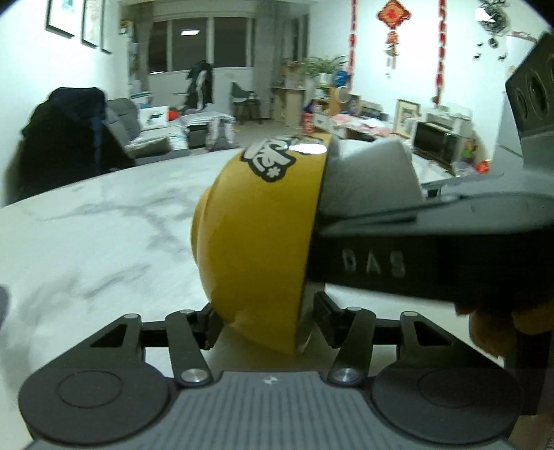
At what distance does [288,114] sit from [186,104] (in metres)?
1.740

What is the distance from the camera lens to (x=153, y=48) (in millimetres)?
3280

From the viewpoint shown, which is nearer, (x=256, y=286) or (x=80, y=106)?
(x=256, y=286)

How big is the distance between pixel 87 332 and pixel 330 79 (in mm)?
3685

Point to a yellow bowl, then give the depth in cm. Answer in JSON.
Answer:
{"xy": [256, 242], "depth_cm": 8.7}

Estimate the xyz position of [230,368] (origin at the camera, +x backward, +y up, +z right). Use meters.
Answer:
(-0.135, -0.074, -0.024)

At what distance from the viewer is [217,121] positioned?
109.54 inches

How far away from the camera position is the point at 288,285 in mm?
85

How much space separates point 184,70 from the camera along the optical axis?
367.8cm

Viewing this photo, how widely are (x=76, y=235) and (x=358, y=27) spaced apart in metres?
3.664

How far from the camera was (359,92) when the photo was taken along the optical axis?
9.035 feet

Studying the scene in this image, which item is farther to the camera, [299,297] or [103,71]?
[103,71]

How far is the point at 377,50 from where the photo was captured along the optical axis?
7.320 ft

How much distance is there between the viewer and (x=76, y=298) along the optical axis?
16.5 cm

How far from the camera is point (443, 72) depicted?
5.321ft

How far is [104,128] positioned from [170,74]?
12.603ft

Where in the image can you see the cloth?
(370, 180)

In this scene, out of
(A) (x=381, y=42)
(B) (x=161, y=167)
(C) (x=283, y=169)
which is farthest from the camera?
(A) (x=381, y=42)

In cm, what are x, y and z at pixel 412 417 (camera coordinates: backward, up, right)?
(-4.0, -3.9, 3.1)
